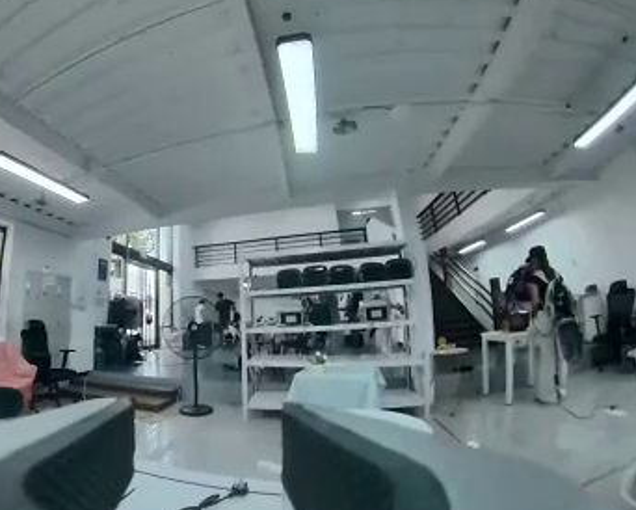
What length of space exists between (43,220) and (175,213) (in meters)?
2.182

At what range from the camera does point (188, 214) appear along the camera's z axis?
3.702 metres

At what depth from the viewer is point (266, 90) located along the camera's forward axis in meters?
1.847

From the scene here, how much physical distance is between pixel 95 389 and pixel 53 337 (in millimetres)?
1071

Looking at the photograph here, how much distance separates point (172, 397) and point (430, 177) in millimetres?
4328

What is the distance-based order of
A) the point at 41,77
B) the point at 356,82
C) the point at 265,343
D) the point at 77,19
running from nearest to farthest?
the point at 77,19
the point at 41,77
the point at 356,82
the point at 265,343

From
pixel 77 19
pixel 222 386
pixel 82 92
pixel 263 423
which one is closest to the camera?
pixel 77 19

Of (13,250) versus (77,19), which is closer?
(77,19)

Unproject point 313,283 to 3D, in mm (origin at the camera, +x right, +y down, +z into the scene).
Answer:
(-43, 314, 3143)

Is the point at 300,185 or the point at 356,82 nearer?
the point at 356,82

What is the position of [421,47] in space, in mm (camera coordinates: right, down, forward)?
(852, -1473, 1910)

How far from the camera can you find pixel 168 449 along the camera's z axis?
1.840 metres

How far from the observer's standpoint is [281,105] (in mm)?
2199

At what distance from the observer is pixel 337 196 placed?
377.0 centimetres

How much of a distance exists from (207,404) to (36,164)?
355.9cm

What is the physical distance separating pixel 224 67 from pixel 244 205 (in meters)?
2.146

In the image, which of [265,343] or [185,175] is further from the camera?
[265,343]

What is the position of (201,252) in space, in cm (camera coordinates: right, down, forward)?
(-209.8, -6.4, 485.5)

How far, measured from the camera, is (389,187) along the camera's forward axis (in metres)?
3.785

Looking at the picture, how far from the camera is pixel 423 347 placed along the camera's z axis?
3242mm

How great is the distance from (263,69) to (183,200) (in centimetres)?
254.0

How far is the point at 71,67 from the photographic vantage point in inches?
47.76

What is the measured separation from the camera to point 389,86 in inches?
89.67
